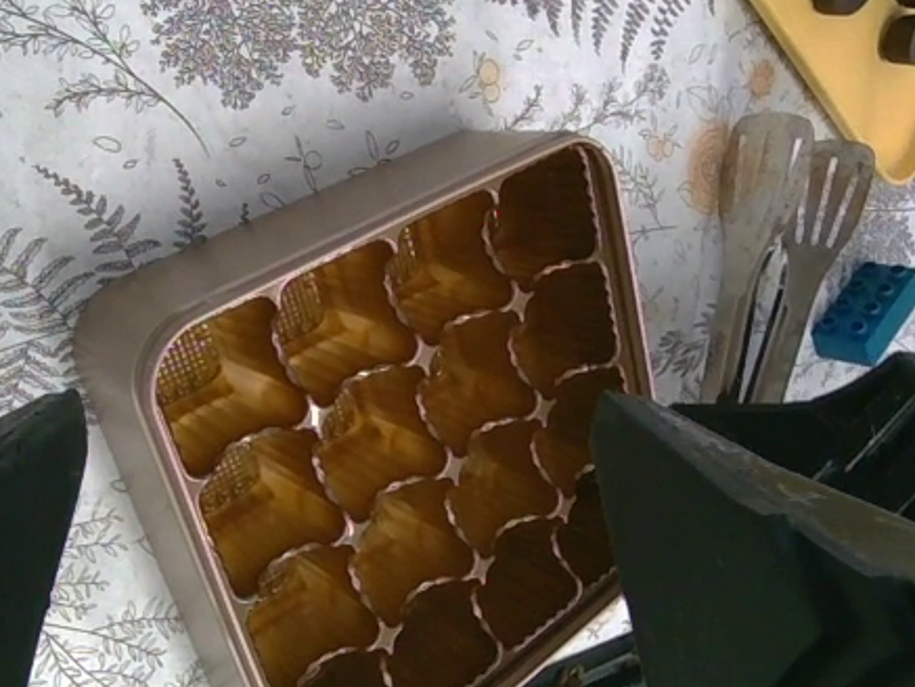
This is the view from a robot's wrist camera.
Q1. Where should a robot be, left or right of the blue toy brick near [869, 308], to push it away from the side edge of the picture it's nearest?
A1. right

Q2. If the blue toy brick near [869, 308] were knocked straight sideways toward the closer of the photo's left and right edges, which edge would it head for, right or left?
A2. right

